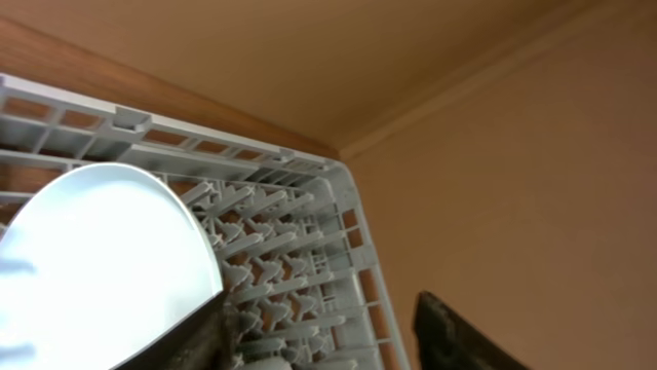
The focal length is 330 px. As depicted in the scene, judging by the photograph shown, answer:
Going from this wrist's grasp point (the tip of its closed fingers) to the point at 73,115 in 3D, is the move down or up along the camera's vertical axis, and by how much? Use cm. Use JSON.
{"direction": "up", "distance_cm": 8.8}

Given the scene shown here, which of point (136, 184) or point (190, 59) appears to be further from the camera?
point (190, 59)

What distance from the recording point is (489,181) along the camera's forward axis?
1.738 feet

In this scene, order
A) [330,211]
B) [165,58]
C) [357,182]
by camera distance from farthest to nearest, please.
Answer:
[357,182], [330,211], [165,58]

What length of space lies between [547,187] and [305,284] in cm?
37.6

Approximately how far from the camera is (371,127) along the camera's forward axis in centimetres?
67.2

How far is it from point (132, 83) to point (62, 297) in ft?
0.929

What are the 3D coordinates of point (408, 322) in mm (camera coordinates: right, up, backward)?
(143, -238, -572)

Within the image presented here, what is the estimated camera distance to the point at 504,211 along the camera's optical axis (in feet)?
1.676

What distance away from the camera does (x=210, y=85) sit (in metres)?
0.479

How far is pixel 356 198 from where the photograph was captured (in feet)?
1.734

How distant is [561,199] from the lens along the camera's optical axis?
471 millimetres

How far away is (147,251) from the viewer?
0.206 m

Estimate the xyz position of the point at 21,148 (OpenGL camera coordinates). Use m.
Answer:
(-0.250, 0.029, -0.270)

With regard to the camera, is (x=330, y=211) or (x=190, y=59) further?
(x=330, y=211)

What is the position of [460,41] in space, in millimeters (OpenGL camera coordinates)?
(210, 221, -514)

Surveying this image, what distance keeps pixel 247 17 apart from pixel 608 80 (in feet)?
1.610

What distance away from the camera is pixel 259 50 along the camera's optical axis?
442 mm

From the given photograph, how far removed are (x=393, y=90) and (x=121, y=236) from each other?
0.499 metres

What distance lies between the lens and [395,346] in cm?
46.5

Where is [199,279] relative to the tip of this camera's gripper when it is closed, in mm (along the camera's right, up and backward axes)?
(-70, -18, -92)

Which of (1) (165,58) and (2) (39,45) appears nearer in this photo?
(2) (39,45)

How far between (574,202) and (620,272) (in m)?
0.100

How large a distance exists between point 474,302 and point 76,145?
0.553 meters

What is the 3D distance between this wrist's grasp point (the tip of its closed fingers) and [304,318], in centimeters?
40.0

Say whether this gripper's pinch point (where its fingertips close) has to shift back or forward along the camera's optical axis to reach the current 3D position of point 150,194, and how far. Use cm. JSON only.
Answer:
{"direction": "forward", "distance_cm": 10.6}

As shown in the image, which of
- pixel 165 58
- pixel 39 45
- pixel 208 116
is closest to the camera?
pixel 39 45
